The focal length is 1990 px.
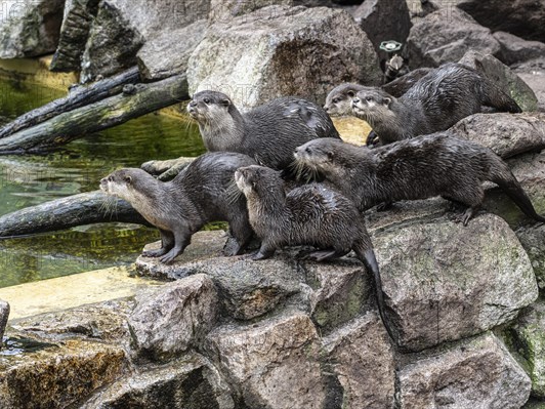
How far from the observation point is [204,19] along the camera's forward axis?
17266 mm

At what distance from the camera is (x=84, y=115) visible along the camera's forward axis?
1561 cm

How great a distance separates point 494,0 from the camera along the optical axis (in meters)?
17.3

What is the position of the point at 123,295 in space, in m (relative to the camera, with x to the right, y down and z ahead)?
(-0.63, 0.38, 8.39)

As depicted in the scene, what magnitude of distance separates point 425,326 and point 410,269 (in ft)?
0.86

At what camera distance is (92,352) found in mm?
7532

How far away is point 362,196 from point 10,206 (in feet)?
14.1

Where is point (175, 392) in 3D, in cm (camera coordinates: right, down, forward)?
(-37, 72, 768)

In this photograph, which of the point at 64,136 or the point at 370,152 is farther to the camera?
the point at 64,136

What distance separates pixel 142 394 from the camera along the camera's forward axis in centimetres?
755

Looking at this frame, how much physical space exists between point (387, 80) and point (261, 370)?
7447 mm

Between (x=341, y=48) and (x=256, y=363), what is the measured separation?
6474mm

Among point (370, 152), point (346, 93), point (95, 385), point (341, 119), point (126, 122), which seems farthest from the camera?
point (126, 122)

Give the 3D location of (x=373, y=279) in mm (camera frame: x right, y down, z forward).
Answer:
(421, 312, 8297)

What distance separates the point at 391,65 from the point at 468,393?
21.2 ft

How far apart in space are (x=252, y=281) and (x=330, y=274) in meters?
0.38

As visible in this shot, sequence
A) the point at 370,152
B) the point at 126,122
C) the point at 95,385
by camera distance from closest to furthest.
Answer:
the point at 95,385 → the point at 370,152 → the point at 126,122

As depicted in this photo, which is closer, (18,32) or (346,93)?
(346,93)

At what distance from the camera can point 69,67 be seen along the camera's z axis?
1892 centimetres

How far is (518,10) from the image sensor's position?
17.2m

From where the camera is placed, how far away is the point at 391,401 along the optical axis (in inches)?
332

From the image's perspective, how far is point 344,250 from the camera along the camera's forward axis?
27.3 feet

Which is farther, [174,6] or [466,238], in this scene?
[174,6]
